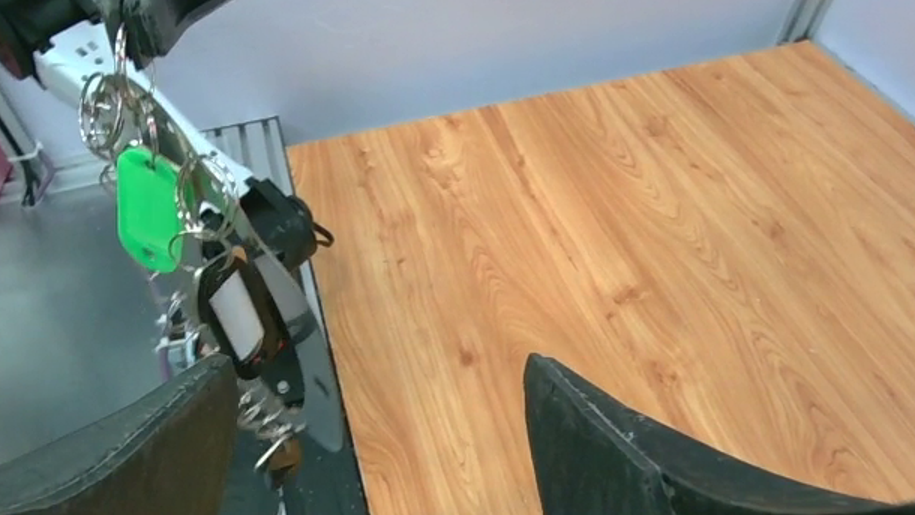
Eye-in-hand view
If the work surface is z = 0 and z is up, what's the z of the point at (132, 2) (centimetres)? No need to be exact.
Its height is 42cm.

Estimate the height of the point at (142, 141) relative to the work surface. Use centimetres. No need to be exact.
Its height is 39cm.

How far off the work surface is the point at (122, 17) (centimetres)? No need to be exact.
It's 42cm up.

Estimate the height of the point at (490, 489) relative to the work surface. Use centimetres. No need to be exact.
Its height is 0cm.

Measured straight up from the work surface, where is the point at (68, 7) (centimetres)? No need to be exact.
Its height is 26cm.

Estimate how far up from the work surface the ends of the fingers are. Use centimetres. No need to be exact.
I'd estimate 37cm.

